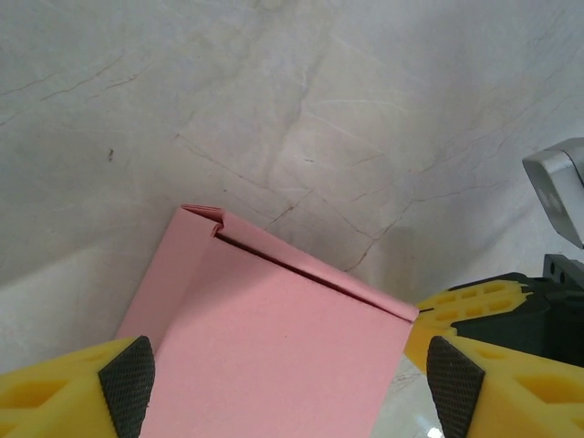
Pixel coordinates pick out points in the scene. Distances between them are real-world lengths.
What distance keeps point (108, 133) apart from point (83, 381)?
3.26 inches

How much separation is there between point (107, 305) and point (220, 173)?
63 millimetres

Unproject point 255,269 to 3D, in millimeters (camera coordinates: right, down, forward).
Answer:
(-10, 15, 110)

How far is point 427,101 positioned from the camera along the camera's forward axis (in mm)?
201

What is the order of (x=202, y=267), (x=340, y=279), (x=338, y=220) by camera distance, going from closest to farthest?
1. (x=202, y=267)
2. (x=340, y=279)
3. (x=338, y=220)

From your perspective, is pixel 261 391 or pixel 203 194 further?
pixel 203 194

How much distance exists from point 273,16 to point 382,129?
3.04 inches

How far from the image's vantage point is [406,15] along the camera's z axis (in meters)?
0.184

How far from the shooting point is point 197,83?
133 mm

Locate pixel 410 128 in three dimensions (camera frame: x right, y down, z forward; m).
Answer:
(0.068, -0.051, 0.196)

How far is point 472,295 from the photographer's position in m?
0.184

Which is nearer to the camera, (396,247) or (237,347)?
(237,347)

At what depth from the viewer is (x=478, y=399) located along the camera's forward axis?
0.070 meters

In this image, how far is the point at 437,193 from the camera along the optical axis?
21.7 cm

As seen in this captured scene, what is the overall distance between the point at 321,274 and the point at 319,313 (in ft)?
0.047

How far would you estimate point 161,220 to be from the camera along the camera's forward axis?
0.133m

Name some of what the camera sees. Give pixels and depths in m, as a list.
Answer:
- box [274,351]: 0.118 m

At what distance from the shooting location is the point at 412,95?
0.194m
